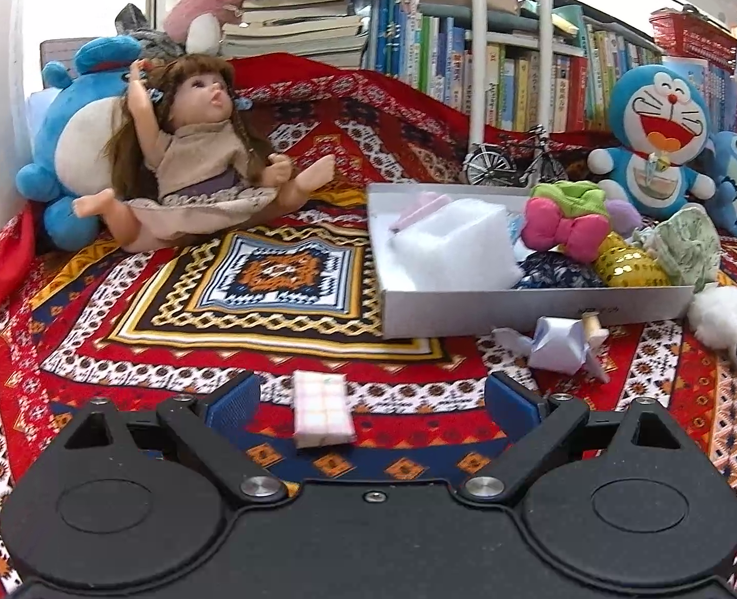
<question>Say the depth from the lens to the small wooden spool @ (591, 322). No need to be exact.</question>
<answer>21 cm</answer>
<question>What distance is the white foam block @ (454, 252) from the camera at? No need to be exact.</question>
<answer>22 cm</answer>
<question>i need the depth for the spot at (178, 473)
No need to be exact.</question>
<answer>6 cm</answer>
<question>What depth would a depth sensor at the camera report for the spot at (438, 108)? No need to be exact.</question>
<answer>49 cm</answer>
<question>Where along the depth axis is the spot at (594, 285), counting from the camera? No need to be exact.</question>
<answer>24 cm</answer>
